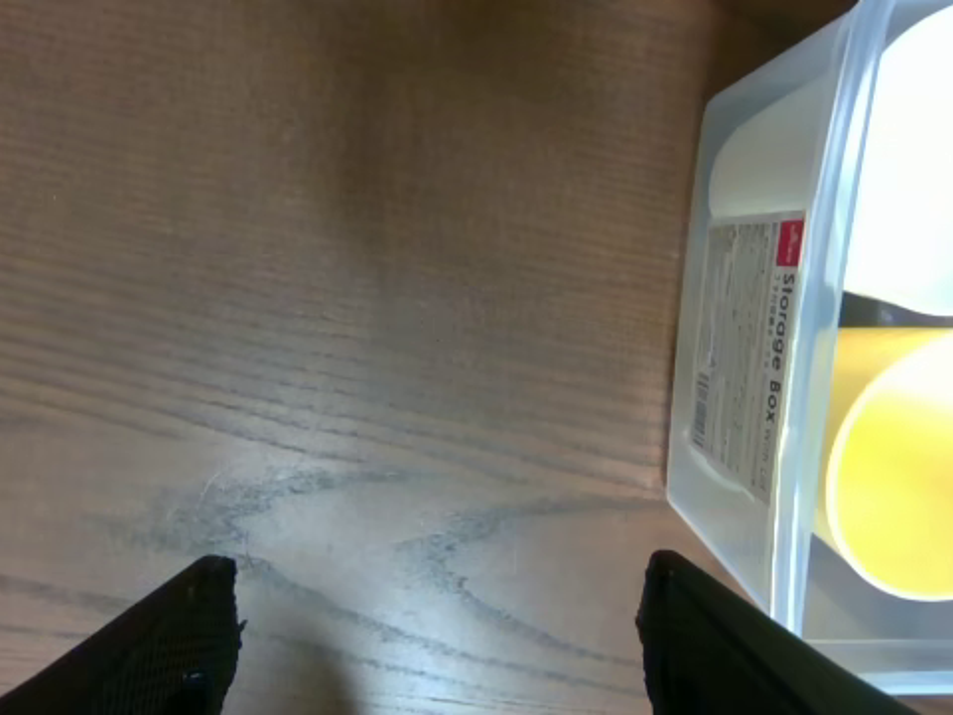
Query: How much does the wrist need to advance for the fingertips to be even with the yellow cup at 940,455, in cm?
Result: 9.8
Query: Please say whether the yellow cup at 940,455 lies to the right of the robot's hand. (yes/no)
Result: Yes
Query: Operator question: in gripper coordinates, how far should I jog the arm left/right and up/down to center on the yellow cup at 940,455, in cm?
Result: right: 16.3, down: 4.4
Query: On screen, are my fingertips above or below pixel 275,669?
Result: Above
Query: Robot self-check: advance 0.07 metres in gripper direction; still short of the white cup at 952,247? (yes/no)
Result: Yes
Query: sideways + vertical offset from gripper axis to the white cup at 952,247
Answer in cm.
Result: right: 14.3, up: 2.3
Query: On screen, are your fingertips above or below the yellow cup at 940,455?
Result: Below
